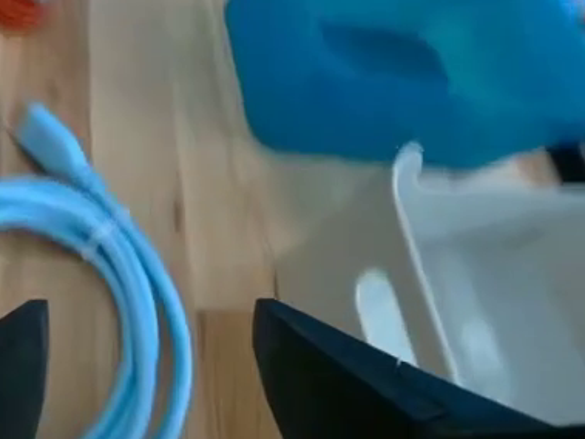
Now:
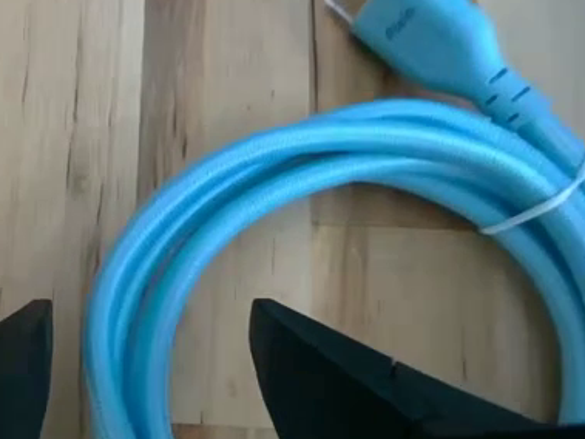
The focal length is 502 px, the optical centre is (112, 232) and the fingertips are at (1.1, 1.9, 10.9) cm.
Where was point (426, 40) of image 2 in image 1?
[47, 148]
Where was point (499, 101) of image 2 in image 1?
[80, 179]
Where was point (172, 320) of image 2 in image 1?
out of view
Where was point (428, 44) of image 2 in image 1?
[48, 149]
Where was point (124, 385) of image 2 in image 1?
out of view
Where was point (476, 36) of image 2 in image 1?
[68, 146]
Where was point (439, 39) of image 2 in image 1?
[52, 147]
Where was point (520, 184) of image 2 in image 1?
[87, 223]
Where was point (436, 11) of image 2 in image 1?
[50, 133]
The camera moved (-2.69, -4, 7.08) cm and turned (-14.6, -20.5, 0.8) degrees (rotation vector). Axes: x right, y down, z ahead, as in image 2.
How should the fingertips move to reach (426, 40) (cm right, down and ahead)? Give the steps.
Match in image 1: (47, 148)
Lens distortion: small
Corrected for the turn = (47, 148) rotated by (14.6, 20.5, -0.8) degrees = (230, 3)
Shift in x = 230 - 426 = -196 px
Pixels from centre = 230 - 112 = 118 px
Depth = (focal length * move right - pixels from centre * move ahead) / shift = (502 * (-2.69) - 118 * 7.08) / (-196) = (-1350.38 - 835.44) / (-196) = -2185.82 / (-196) = 11.2 cm
Right of the camera = (x - centre x) * depth / focal length = (426 - 112) * 11.2 / 502 = 7.0 cm
Down from the camera = (y - centre y) * depth / focal length = (40 - 232) * 11.2 / 502 = -4.3 cm
Offset = (right, down, depth) - fingertips = (7.0, -4.3, 11.2) - (1.1, 1.9, 10.9) = (5.9, -6.2, 0.3) cm
Would the fingertips close on that exact spot? no
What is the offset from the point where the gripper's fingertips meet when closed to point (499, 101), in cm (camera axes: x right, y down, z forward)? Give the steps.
Match in image 1: (80, 179)
Lens distortion: small
Corrected for the turn = (80, 179) rotated by (14.6, 20.5, -0.8) degrees = (267, 35)
Shift in x = 267 - 499 = -232 px
Pixels from centre = 267 - 112 = 155 px
Depth = (focal length * move right - pixels from centre * move ahead) / shift = (502 * (-2.69) - 155 * 7.08) / (-232) = (-1350.38 - 1097.4) / (-232) = -2447.78 / (-232) = 10.6 cm
Right of the camera = (x - centre x) * depth / focal length = (499 - 112) * 10.6 / 502 = 8.2 cm
Down from the camera = (y - centre y) * depth / focal length = (101 - 232) * 10.6 / 502 = -2.8 cm
Offset = (right, down, depth) - fingertips = (8.2, -2.8, 10.6) - (1.1, 1.9, 10.9) = (7.1, -4.7, -0.3) cm
Would the fingertips close on that exact spot? no
